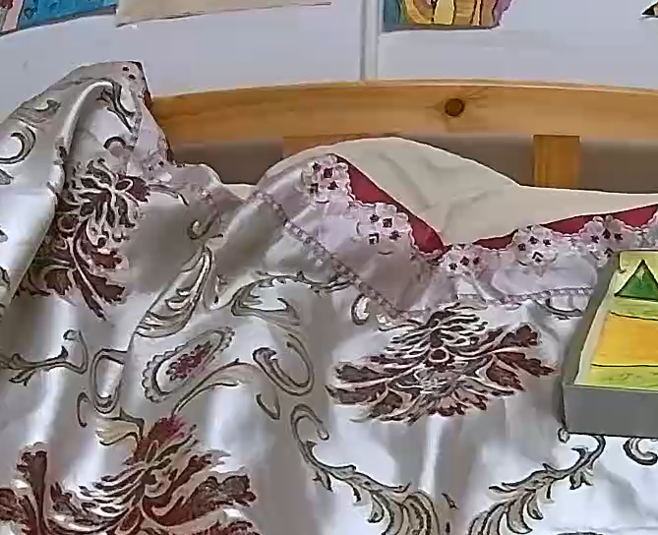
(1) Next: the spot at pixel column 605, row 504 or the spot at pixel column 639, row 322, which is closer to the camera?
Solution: spot at pixel column 605, row 504
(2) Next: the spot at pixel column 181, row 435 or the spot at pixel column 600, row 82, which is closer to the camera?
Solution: spot at pixel column 181, row 435
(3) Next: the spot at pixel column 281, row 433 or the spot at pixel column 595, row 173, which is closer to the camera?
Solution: spot at pixel column 281, row 433
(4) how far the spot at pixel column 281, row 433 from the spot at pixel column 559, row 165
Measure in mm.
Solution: 469
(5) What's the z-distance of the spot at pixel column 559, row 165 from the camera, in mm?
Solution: 734
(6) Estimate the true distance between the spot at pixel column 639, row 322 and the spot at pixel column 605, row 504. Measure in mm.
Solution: 240
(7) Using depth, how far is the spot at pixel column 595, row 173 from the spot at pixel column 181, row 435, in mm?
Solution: 537
